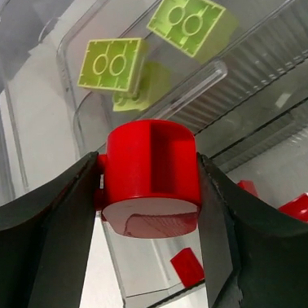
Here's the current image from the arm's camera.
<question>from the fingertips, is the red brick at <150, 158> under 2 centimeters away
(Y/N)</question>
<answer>N</answer>
